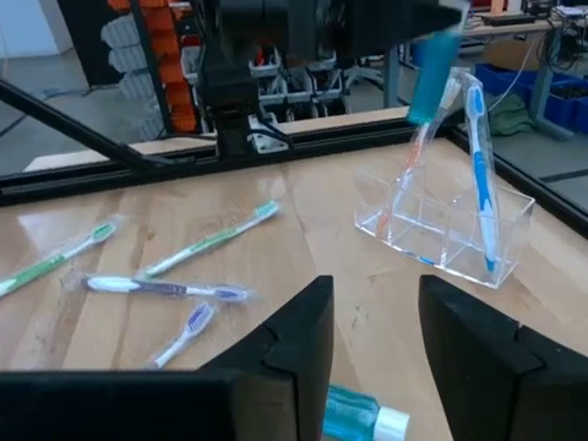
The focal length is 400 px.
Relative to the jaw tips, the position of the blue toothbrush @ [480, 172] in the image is higher.
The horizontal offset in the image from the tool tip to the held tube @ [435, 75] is 0.064 m to the right.
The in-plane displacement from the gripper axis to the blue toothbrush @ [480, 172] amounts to 0.128 m to the right and 0.033 m down.
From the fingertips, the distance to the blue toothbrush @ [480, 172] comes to 0.310 m.
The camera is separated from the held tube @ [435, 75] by 0.300 m.
